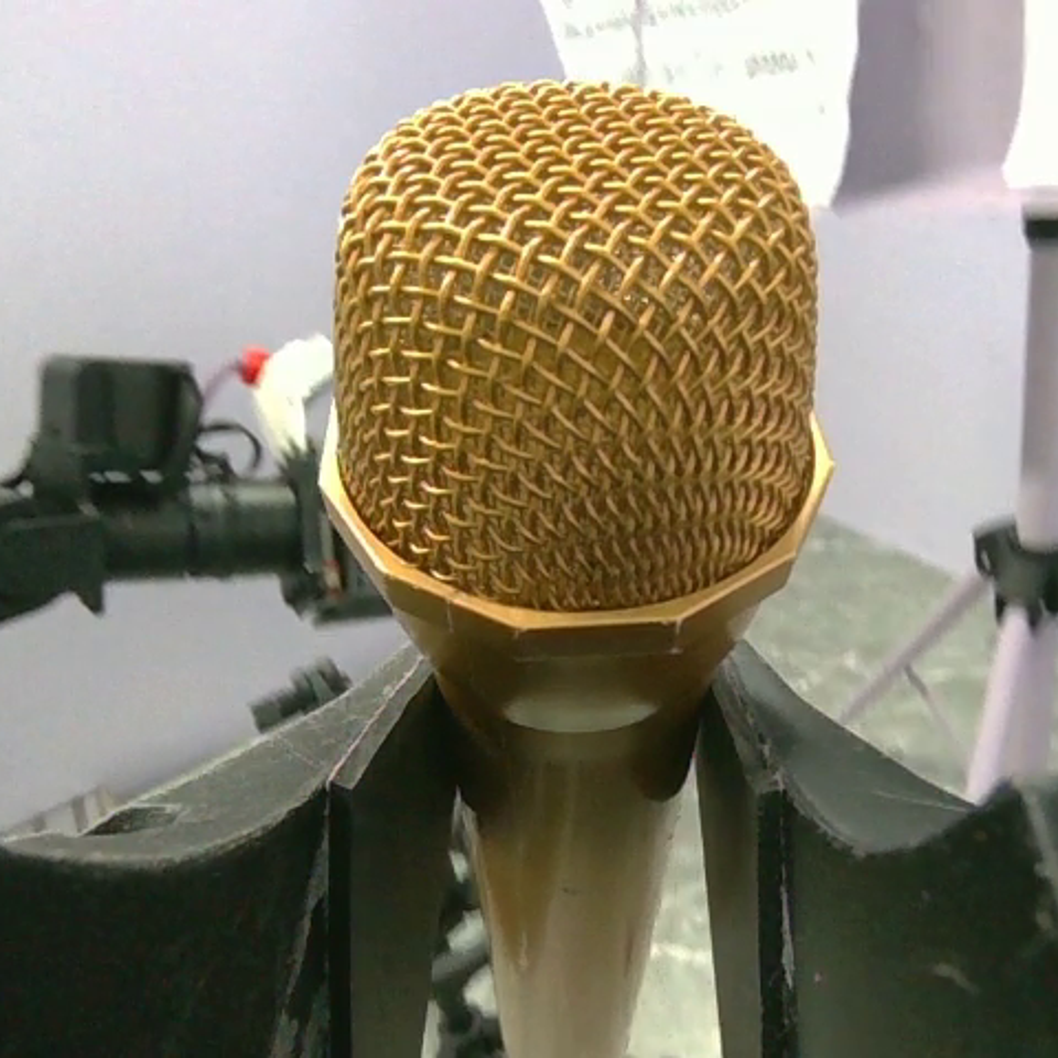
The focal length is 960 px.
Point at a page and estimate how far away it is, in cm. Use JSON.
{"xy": [757, 56], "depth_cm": 35.7}
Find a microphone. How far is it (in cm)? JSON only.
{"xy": [574, 472], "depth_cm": 7.6}
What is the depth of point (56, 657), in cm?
73.8
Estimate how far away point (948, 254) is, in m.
0.77
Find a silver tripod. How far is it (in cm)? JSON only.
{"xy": [1048, 567], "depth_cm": 39.8}
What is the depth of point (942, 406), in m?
0.83
